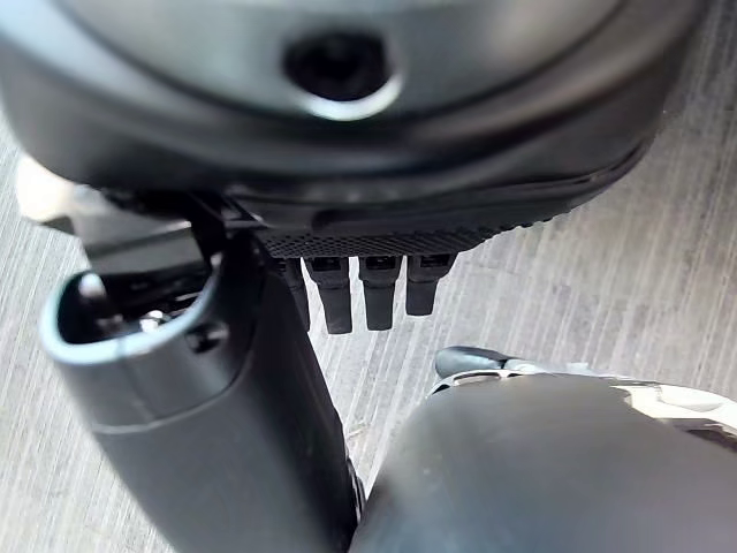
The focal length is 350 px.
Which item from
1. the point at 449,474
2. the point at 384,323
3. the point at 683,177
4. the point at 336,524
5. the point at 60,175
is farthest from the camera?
the point at 683,177

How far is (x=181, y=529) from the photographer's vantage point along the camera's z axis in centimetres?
6.1

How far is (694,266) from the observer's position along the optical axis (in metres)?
0.56

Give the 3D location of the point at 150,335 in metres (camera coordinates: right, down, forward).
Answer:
(-0.030, 0.007, 0.049)

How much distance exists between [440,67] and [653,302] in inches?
27.69

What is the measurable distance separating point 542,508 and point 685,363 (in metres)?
0.66

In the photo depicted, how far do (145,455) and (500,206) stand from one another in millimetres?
74

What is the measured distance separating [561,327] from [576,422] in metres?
0.51

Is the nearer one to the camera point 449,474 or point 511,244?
point 449,474

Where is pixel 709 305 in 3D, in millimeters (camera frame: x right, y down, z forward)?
(553, 27, 556)

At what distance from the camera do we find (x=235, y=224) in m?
0.07

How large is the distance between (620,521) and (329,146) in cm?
11.4

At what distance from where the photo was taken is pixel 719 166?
1.837 ft

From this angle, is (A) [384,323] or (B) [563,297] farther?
(B) [563,297]

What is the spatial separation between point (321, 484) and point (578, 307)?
24.95 inches

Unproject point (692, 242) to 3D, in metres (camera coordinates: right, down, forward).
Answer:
(0.533, -0.077, 0.565)

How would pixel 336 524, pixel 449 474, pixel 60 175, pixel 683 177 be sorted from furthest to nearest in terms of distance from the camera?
pixel 683 177 > pixel 449 474 > pixel 336 524 > pixel 60 175

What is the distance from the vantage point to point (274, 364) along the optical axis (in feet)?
0.21

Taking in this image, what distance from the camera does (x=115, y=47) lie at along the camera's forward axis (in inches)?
1.59

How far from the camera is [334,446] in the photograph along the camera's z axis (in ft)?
0.27

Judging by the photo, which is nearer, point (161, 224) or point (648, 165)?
point (161, 224)

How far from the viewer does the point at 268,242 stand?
0.08 m

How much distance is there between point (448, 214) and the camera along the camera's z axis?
0.226 ft
